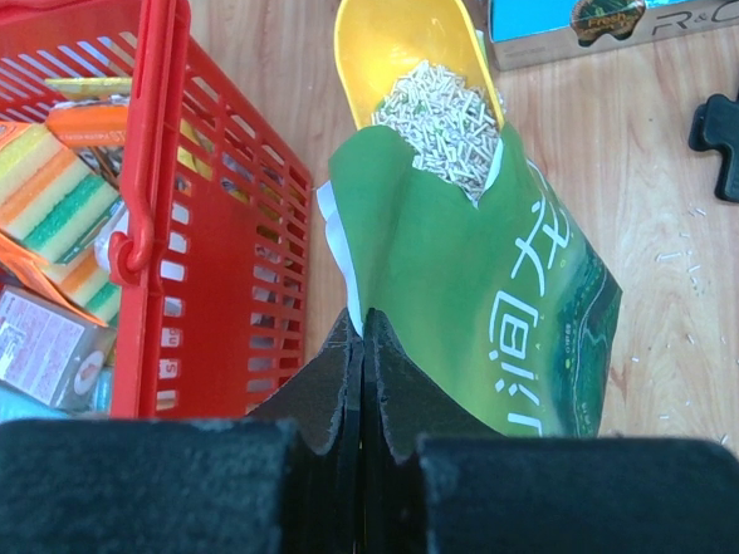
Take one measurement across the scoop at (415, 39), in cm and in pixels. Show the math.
Actual span: about 6.0 cm
Edge pixels: (334, 39), (476, 39)
Span in the image = 476 - 334 = 142 px
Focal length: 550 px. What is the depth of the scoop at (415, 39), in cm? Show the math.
Depth = focal length * actual span / span in the image = 550 * 6.0 / 142 = 23.2 cm
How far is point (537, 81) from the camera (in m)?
0.43
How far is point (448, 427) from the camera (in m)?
0.08
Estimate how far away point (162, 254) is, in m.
0.25
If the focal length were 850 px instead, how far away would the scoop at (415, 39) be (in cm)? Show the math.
Depth = focal length * actual span / span in the image = 850 * 6.0 / 142 = 35.9 cm
